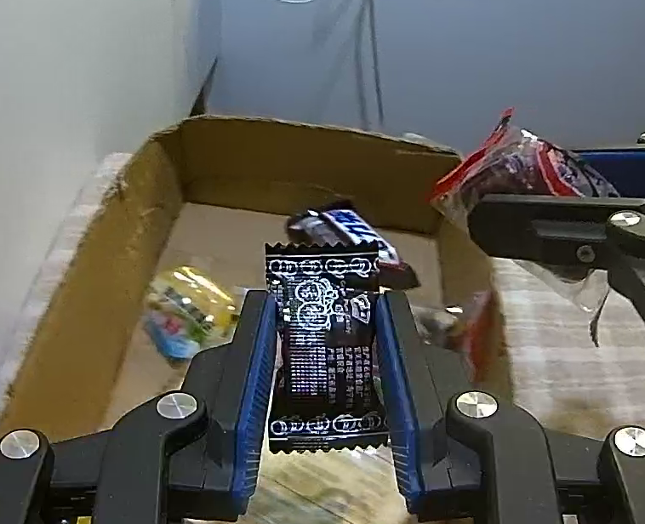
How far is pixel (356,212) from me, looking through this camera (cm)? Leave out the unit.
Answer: 30
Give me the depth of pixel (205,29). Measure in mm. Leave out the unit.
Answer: 574
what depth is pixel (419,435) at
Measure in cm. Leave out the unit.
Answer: 8
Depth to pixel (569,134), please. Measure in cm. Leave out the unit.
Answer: 73
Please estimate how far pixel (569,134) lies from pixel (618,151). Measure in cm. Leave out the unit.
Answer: 67
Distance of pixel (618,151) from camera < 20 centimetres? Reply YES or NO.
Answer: YES
